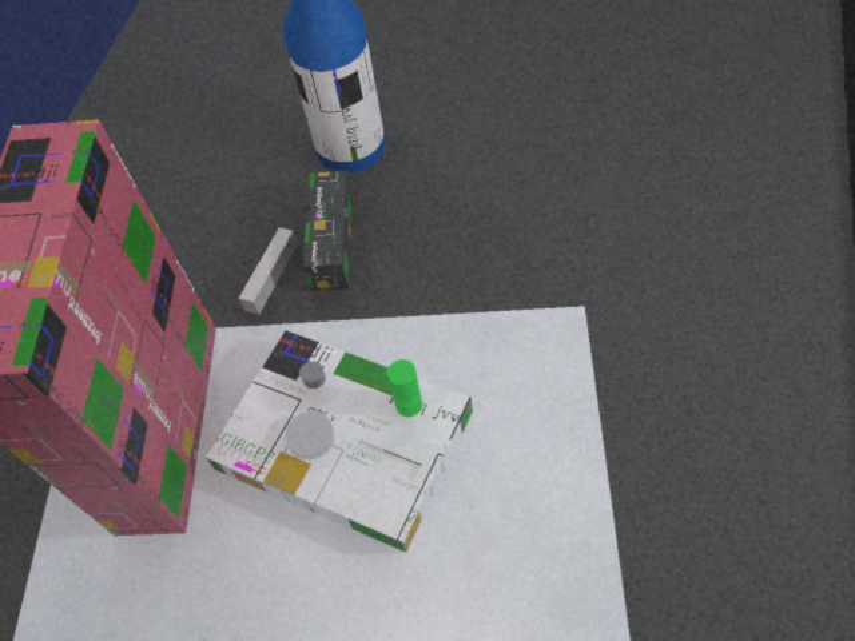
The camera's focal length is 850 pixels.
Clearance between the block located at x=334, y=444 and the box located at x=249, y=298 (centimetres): 4.4 cm
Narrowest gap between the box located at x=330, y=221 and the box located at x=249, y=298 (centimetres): 1.5 cm
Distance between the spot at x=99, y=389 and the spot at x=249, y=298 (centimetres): 22.6 cm
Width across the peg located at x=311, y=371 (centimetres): 1.9 cm
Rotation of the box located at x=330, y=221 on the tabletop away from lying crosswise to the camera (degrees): 90°
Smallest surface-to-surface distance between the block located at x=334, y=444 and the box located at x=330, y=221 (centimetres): 5.5 cm
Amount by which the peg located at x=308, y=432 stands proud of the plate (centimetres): 0.9 cm
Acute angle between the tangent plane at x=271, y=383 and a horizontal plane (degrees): 0°
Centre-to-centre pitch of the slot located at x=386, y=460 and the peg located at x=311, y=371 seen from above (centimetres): 9.2 cm
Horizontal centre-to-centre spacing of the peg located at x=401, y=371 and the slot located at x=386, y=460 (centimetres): 4.7 cm
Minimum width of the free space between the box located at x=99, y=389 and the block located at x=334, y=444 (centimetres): 1.5 cm
